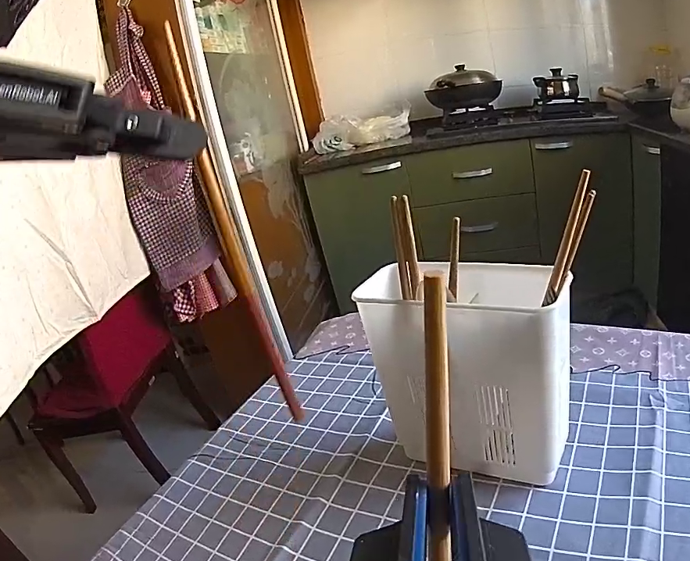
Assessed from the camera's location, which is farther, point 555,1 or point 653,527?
point 555,1

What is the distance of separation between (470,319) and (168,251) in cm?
125.6

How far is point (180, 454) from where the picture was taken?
1.689 m

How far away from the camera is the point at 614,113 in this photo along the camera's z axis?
1.700m

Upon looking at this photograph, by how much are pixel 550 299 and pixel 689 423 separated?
206mm

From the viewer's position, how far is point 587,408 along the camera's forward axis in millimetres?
382

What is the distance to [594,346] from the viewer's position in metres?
0.463

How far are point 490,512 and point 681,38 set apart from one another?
92.11 inches

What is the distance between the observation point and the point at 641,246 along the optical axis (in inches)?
64.46

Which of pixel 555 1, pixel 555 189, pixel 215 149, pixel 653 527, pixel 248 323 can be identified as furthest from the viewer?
pixel 555 1

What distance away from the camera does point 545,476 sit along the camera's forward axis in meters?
0.312

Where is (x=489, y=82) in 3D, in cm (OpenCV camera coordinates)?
(54.1, -82.6, 178.1)

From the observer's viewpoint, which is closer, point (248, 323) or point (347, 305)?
point (248, 323)

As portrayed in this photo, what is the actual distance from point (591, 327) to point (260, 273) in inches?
42.72

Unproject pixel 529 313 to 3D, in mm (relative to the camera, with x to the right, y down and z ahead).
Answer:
(105, 17, 261)

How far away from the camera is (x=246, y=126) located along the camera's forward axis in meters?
1.543

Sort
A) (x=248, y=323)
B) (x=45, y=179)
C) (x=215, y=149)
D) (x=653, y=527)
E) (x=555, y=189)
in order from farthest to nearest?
(x=555, y=189)
(x=248, y=323)
(x=215, y=149)
(x=45, y=179)
(x=653, y=527)

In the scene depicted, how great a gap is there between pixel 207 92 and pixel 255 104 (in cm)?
40.3

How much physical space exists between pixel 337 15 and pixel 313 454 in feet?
7.266

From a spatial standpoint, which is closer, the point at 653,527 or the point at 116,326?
the point at 653,527

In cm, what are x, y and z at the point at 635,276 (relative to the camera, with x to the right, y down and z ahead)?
(121.5, -6.0, 177.9)

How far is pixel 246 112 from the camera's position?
5.064 feet

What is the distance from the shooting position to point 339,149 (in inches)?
79.54
